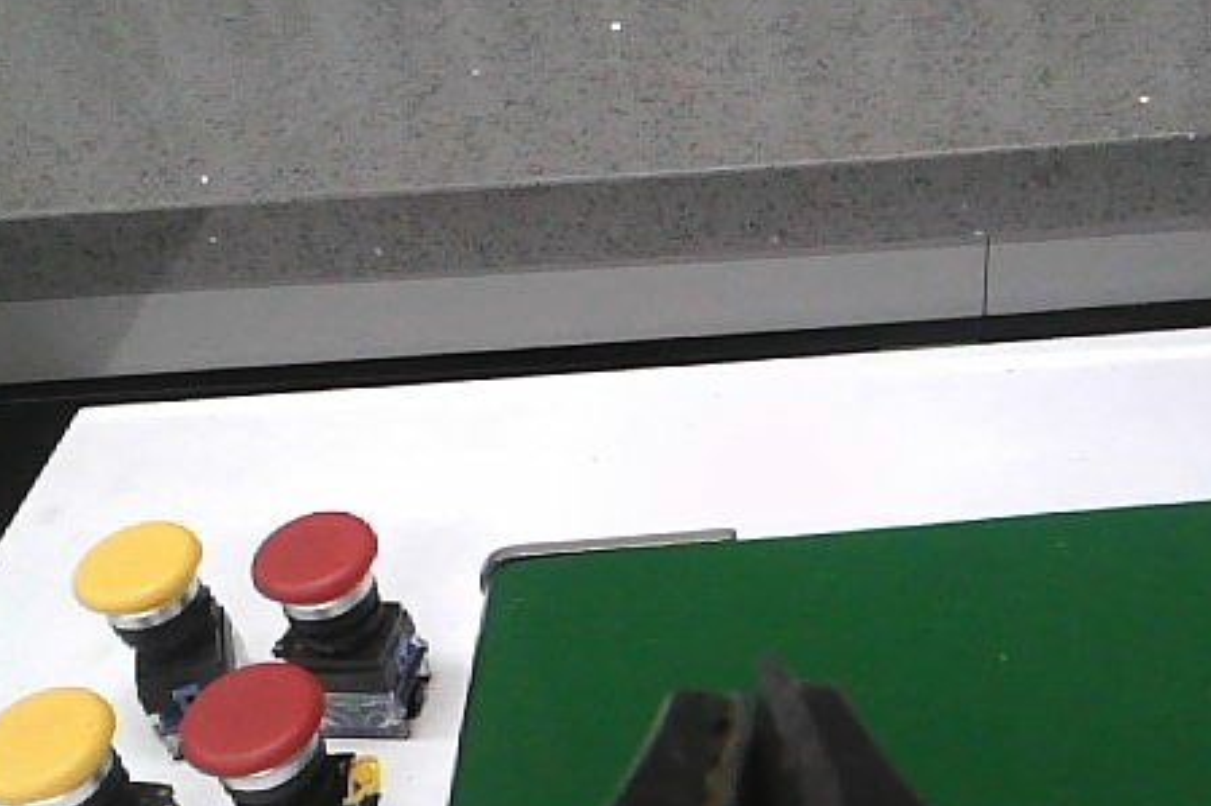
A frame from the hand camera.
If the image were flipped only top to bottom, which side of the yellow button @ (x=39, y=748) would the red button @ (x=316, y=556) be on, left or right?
Right.

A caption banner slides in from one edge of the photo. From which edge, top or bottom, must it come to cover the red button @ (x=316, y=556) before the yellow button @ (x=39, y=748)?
Top.

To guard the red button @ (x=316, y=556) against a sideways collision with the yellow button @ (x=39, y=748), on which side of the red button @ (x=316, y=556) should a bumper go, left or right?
Left.

